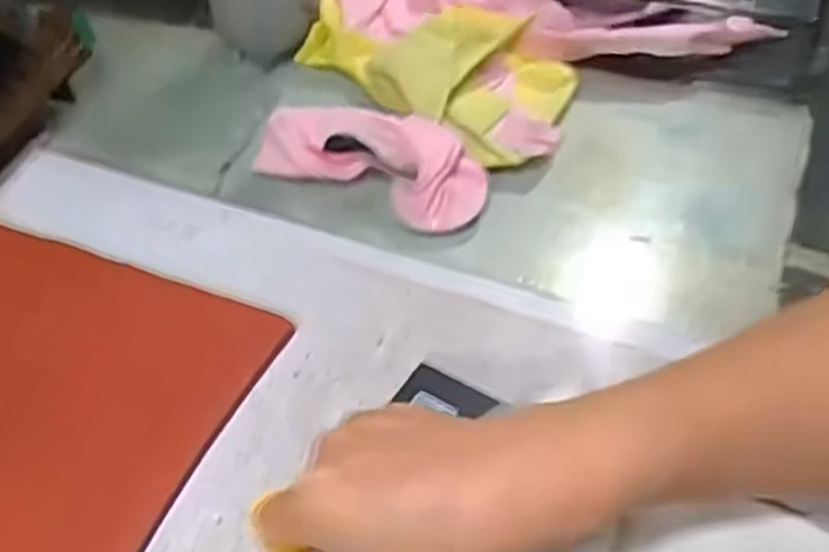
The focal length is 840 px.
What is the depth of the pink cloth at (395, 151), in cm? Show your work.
Edges: (268, 118), (486, 200)
Actual size ≈ 12.3 cm
Apparent size = √((486 - 268)² + (200 - 118)²) = 233 px
Depth = focal length · actual size / apparent size = 840 · 12.3 / 233 = 44.3 cm
